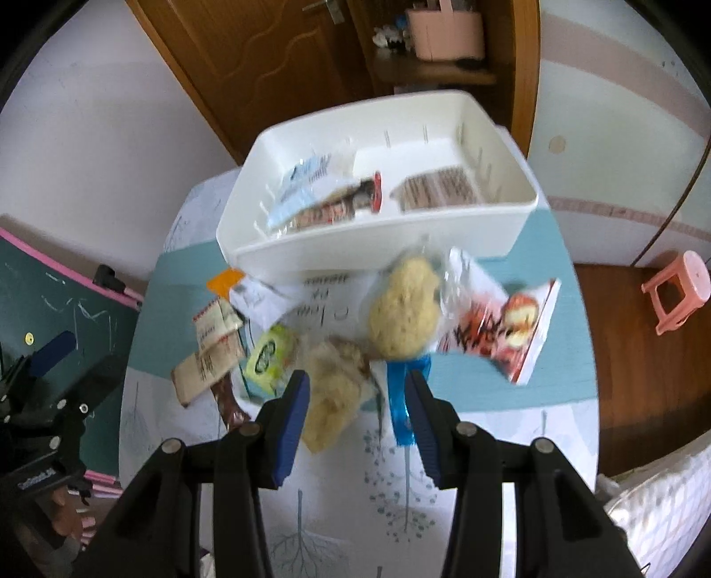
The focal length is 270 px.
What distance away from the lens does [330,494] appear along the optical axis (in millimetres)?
203

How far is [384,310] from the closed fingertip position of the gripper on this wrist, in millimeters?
102

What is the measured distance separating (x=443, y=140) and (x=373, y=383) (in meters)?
0.359

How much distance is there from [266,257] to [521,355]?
244 millimetres

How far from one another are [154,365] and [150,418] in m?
0.081

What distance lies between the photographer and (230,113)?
0.991m

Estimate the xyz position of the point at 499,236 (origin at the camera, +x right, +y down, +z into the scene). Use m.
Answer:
(0.128, -0.062, 0.214)

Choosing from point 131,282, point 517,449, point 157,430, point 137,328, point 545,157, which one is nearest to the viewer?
point 517,449

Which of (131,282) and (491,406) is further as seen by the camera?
(131,282)

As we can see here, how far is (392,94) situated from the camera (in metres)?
0.875

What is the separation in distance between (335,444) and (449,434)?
7.10 inches

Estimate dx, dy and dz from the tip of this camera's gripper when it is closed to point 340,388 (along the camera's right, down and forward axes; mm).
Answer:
(-13, 27, 75)

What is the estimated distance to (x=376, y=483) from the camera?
199 mm

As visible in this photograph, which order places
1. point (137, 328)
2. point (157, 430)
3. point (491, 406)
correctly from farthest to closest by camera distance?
point (137, 328) → point (157, 430) → point (491, 406)

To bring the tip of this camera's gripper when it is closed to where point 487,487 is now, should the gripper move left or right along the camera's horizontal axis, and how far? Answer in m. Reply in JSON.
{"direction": "right", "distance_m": 0.030}

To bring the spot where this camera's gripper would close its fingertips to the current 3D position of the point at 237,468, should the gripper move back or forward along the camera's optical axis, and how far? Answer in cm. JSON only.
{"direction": "back", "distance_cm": 7.3}

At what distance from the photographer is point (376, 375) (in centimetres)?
21.1

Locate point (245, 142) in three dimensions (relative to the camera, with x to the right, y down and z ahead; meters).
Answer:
(-0.593, -0.871, 1.173)

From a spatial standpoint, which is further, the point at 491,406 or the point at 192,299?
the point at 192,299

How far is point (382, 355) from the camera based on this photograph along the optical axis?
0.225 meters

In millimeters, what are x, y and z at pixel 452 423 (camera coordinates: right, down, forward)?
(30, 36, 75)

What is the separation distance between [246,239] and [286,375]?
0.164m

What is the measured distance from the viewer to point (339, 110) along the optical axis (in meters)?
0.309

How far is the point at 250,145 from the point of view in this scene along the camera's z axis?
1.191 metres

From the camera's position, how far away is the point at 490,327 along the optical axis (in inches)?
7.31

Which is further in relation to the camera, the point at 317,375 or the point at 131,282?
the point at 131,282

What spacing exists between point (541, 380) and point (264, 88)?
137.6cm
